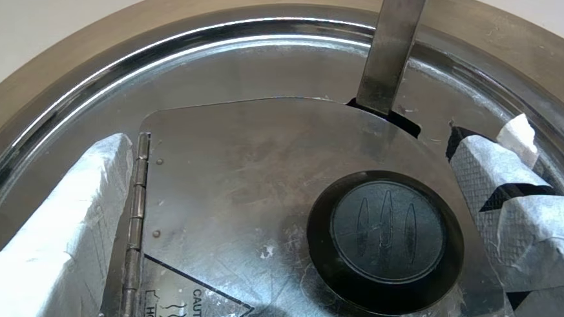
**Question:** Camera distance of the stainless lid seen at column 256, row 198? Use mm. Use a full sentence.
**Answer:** Measured from the camera, the stainless lid seen at column 256, row 198 is 155 mm away.

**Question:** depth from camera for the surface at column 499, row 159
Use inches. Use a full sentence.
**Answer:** The camera sees the surface at column 499, row 159 at a depth of 4.1 in.

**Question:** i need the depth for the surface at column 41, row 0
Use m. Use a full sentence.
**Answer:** Looking through the camera, the surface at column 41, row 0 is about 0.228 m away.

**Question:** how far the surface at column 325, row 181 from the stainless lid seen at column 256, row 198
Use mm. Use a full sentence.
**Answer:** The straight-line distance between the surface at column 325, row 181 and the stainless lid seen at column 256, row 198 is 27 mm.

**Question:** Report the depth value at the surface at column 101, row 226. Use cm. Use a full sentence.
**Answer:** The z-distance from the camera to the surface at column 101, row 226 is 9.2 cm.

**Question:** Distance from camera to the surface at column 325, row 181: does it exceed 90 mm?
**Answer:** yes

